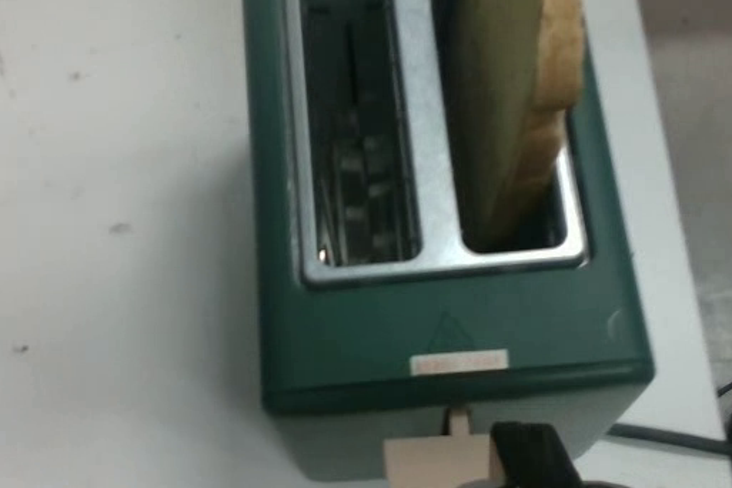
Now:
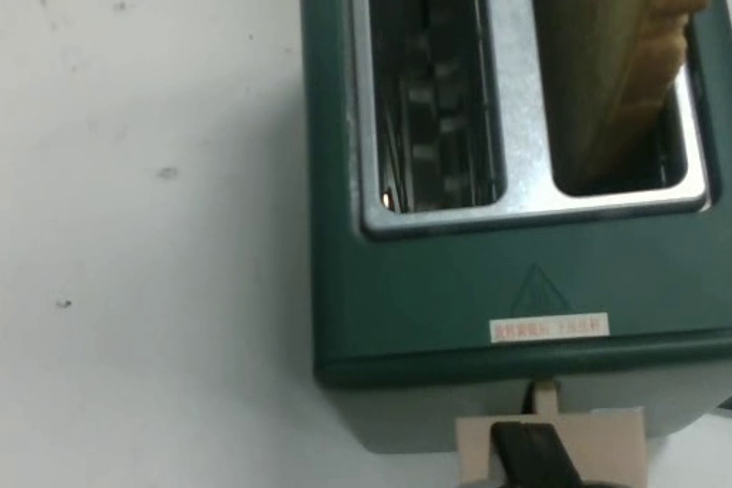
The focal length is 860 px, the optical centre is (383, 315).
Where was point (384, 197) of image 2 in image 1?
[320, 253]
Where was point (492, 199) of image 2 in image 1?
[412, 255]
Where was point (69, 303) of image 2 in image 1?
[25, 348]
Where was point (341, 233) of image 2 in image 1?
[284, 283]
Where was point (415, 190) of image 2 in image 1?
[348, 246]
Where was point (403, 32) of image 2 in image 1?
[335, 109]
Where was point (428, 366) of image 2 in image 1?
[360, 395]
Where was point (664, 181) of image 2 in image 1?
[552, 243]
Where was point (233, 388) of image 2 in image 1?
[181, 426]
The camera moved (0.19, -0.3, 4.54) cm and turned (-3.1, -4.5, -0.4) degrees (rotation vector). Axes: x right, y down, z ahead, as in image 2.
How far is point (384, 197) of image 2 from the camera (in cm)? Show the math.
In image 1: (320, 253)
Lens distortion: small
Without the rotation = (320, 253) rotated by (3.1, 4.5, 0.4) degrees = (388, 206)
Shift in y = 206 - 197 = 9 px, too small to triangulate
Depth ~ 24.7 cm
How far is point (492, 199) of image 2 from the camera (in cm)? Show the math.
In image 1: (412, 255)
Lens distortion: small
Without the rotation = (412, 255) rotated by (3.1, 4.5, 0.4) degrees = (481, 208)
Shift in x = 481 - 492 = -11 px
Pixels from centre = 481 - 383 = 98 px
Depth = (focal length * move right - pixels from centre * move ahead) / shift = (860 * 0.19 - 98 * 4.54) / (-11) = (163.4 - 444.92) / (-11) = -281.52 / (-11) = 25.6 cm
